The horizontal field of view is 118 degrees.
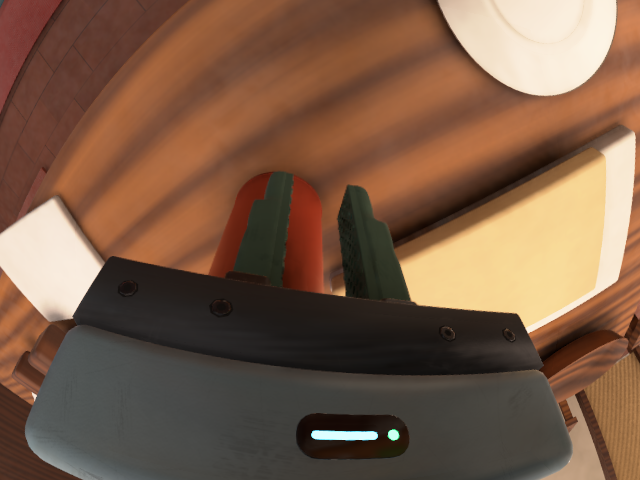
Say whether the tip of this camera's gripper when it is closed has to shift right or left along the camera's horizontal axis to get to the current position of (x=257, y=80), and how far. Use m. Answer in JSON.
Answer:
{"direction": "left", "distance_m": 0.040}

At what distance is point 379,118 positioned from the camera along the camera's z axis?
0.205 metres

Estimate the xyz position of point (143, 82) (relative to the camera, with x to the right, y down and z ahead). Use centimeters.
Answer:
(-12.7, -11.4, 18.0)

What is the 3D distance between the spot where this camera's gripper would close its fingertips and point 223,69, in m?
0.116

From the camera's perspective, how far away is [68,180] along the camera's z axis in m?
0.222

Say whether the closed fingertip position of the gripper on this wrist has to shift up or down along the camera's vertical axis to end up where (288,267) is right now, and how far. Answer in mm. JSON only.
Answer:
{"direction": "down", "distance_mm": 35}

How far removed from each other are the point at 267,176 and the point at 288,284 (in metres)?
0.108

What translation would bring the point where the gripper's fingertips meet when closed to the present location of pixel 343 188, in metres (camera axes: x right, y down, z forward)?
(0.020, -0.019, 0.088)

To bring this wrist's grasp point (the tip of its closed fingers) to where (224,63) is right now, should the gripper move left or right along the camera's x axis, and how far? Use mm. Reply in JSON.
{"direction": "left", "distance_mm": 62}

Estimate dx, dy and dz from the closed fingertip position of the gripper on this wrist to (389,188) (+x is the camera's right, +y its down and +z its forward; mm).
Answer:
(57, -19, 89)

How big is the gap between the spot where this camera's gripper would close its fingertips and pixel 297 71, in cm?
9.6

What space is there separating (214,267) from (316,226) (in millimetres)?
75

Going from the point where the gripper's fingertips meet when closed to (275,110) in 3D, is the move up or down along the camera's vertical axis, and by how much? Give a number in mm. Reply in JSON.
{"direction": "up", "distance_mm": 68}

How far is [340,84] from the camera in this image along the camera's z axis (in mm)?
190

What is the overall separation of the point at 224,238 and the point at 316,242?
0.184 feet

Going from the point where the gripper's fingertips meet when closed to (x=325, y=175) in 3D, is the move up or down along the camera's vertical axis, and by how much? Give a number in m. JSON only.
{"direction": "up", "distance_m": 0.027}

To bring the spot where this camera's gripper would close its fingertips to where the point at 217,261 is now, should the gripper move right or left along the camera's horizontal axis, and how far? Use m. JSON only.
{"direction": "left", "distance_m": 0.054}

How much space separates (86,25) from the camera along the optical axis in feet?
2.246

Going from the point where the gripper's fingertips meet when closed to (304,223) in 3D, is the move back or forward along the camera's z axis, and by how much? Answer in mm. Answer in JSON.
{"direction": "forward", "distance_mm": 40}

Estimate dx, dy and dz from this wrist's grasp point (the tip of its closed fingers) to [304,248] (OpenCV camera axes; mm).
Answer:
(-7, 26, 22)
